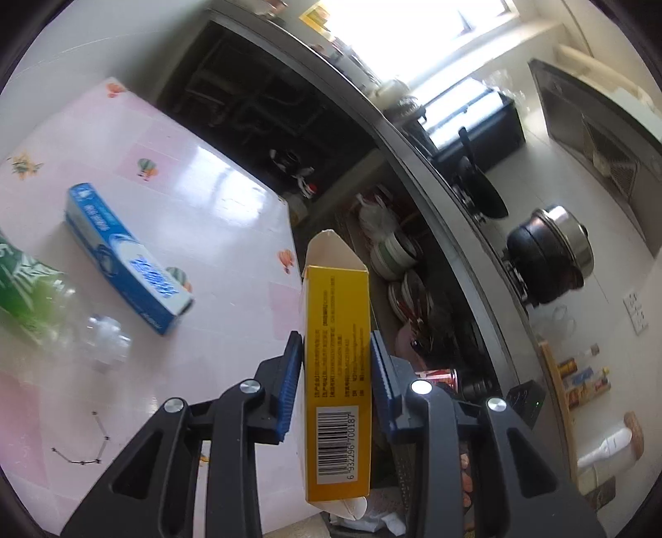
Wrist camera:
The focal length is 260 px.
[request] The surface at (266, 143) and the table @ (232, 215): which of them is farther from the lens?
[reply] The surface at (266, 143).
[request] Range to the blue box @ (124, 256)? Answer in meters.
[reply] 0.189 meters.
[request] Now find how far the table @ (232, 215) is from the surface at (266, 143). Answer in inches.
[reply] 41.1 inches.
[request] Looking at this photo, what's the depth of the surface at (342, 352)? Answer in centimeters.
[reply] 10.4 centimeters.
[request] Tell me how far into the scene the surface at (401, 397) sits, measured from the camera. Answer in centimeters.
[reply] 7.6 centimeters.
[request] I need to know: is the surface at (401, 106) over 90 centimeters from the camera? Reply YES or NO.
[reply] YES.
